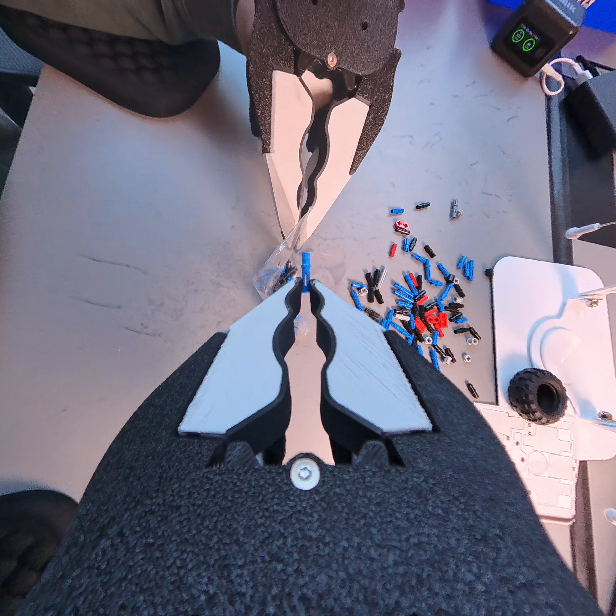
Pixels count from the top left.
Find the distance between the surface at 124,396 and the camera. 215 millimeters
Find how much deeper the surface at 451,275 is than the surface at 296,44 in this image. 147 millimeters
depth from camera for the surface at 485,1 368 millimeters
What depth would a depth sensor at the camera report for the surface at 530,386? 261 millimeters
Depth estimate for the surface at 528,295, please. 307 millimeters
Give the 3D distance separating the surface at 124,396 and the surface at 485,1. 669 millimeters
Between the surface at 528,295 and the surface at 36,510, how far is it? 495 millimeters
